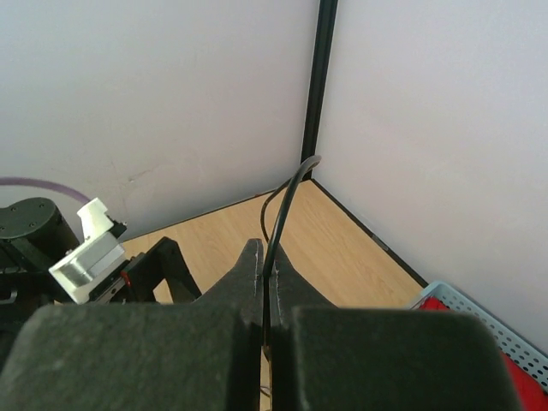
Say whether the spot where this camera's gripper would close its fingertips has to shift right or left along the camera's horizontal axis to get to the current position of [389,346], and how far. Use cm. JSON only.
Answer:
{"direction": "right", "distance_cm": 1.6}

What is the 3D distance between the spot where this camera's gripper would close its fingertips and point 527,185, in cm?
55.6

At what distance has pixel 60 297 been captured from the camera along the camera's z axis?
360 millimetres

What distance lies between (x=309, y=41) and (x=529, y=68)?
47.1 cm

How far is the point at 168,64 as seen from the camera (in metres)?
0.67

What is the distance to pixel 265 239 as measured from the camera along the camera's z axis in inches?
32.69

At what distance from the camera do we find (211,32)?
67.1 centimetres

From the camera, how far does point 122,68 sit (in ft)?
2.07

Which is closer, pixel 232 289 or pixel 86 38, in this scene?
pixel 232 289

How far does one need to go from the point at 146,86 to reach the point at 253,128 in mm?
288

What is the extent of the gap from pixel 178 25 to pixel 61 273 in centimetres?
53.1

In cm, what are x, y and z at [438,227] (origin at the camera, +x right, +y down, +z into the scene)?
(34.2, 4.2, 70.1)

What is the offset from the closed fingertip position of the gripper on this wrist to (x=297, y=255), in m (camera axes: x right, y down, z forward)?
(0.057, 0.096, 0.652)

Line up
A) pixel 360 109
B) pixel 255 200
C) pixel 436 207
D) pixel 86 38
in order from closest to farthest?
pixel 86 38, pixel 436 207, pixel 360 109, pixel 255 200

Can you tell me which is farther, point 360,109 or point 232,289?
point 360,109

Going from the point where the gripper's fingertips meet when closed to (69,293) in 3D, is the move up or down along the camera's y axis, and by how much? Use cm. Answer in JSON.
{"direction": "down", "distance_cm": 5.8}

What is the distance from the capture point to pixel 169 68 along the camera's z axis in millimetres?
676

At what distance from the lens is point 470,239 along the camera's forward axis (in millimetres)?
646

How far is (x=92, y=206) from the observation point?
307 mm

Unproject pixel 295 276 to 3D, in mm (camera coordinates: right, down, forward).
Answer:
(6, 20, 100)

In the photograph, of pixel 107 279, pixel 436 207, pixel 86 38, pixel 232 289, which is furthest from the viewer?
pixel 436 207

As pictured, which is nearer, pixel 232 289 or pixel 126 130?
pixel 232 289

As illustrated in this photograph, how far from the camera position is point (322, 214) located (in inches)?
36.00

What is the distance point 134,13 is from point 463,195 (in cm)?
68.5

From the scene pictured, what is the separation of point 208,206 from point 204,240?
0.519 feet

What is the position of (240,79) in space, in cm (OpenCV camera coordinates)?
(-8.2, -29.4, 76.8)

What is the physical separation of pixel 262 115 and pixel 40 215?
2.021 feet
